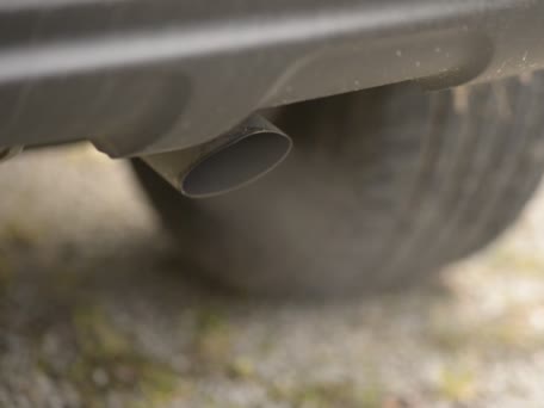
Q: How far does the wheel lie from the point of view of this shot? Roughly is fine.
A: approx. 38 inches
Q: Distance of the car exhaust pipe from the lens? Roughly is fine.
A: approx. 29 inches
